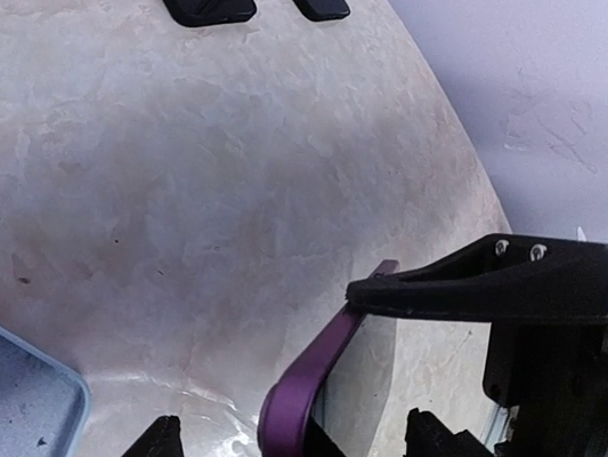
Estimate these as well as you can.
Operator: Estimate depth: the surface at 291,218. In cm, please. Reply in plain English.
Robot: Looking through the camera, the surface at 291,218 is about 26.2 cm away.
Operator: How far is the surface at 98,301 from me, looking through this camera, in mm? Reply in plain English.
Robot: Looking through the camera, the surface at 98,301 is about 168 mm away.
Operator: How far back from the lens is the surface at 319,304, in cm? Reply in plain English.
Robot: The estimated depth of the surface at 319,304 from the camera is 25.8 cm.
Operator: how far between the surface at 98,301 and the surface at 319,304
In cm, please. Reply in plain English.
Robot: A string stretched from the surface at 98,301 to the surface at 319,304 would measure 14.0 cm.
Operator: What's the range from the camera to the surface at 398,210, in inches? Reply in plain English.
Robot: The surface at 398,210 is at a depth of 13.8 in.
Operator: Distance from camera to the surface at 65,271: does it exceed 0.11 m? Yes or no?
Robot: Yes.
